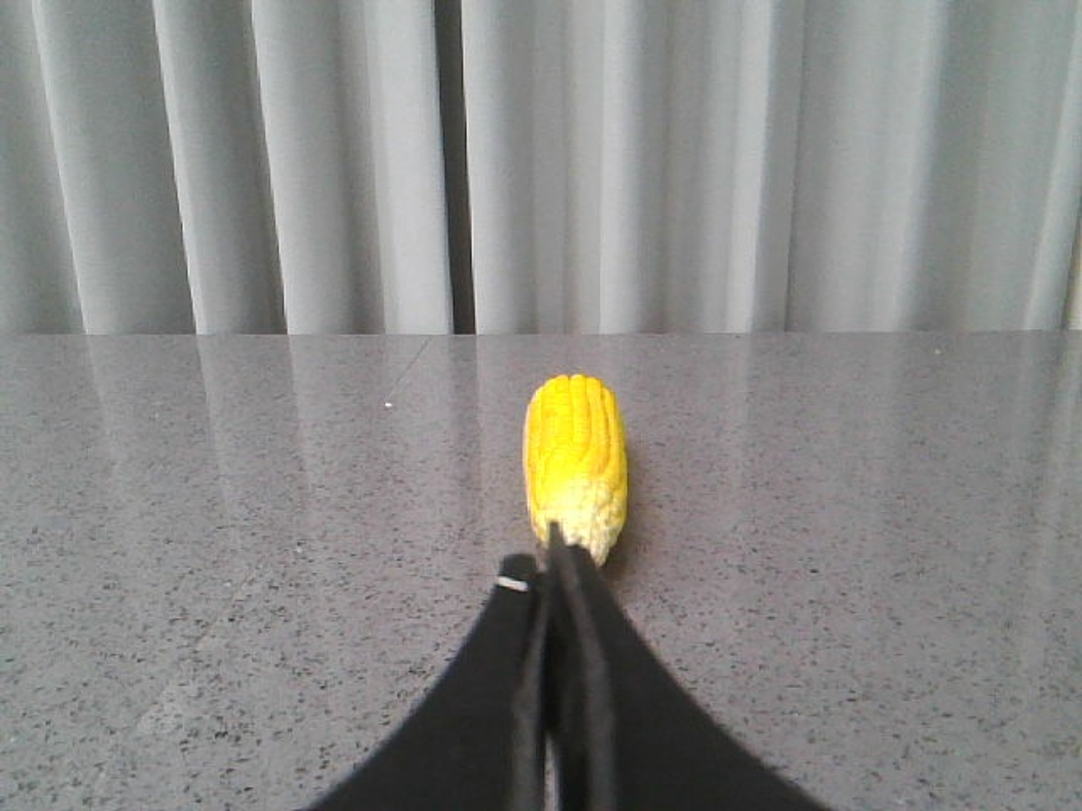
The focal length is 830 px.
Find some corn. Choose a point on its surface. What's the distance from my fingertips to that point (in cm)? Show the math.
Where the fingertips would meet: at (557, 614), depth: about 11.7 cm
Corn: at (573, 458), depth: about 35.6 cm
Ahead = object depth - fingertip depth = 35.6 - 11.7 = 23.9 cm
Right of the fingertips: about 1.3 cm
Down from the fingertips: about -0.1 cm
Straight-line distance = sqrt(ahead^2 + right^2 + down^2) = sqrt(23.9^2 + 1.3^2 + (-0.1)^2) = 23.9 cm
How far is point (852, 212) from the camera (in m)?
0.72
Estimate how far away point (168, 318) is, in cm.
79.4
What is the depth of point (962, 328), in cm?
75.5
